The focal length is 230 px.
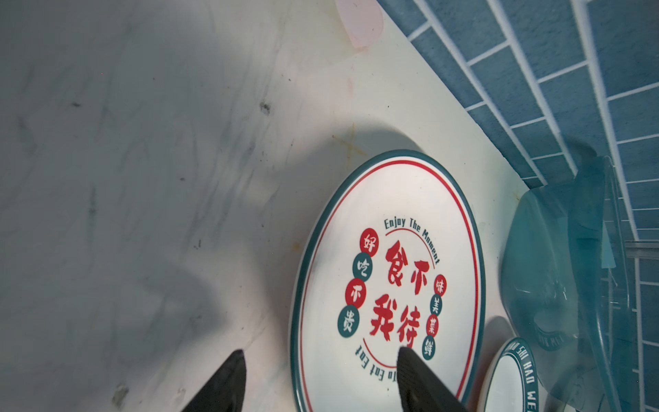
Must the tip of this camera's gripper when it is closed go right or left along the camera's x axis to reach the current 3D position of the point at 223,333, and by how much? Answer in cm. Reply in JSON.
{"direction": "left", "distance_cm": 4.5}

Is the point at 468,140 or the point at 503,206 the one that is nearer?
the point at 468,140

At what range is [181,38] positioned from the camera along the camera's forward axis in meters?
0.104

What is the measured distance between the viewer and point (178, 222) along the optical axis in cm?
10.0

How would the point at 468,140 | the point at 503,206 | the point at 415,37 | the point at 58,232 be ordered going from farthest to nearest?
the point at 503,206, the point at 468,140, the point at 415,37, the point at 58,232

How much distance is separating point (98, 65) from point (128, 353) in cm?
10.4

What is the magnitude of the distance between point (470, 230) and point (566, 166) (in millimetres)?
277

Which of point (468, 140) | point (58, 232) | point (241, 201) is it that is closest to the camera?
point (58, 232)

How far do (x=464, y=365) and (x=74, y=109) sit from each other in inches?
12.34

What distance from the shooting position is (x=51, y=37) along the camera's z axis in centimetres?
8.1

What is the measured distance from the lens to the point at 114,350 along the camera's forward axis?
0.284ft

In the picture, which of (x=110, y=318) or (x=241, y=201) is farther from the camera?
(x=241, y=201)

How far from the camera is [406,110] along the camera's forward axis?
0.197 meters

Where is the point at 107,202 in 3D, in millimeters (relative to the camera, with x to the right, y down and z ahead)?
(-81, -8, 88)

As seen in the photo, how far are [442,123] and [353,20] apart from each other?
12.7 centimetres

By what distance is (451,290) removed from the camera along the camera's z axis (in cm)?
21.6

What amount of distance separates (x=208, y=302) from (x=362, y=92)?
16.0 centimetres

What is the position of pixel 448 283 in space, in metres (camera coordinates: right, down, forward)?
(0.119, 0.051, 0.215)

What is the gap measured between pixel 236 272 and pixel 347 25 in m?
0.169

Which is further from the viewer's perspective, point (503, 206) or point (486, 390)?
point (503, 206)

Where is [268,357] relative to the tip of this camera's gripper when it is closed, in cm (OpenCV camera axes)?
(-2.6, 1.2, 2.5)

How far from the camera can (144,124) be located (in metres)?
0.095

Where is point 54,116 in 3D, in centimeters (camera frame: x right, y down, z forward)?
(-9.3, -3.6, 8.1)

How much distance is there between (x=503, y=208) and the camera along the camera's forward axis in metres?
0.309

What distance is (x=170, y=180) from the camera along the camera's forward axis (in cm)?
9.9

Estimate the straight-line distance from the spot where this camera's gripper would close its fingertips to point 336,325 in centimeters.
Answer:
4.9

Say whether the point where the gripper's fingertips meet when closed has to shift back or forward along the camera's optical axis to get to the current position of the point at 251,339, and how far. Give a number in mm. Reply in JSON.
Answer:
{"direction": "forward", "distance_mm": 21}
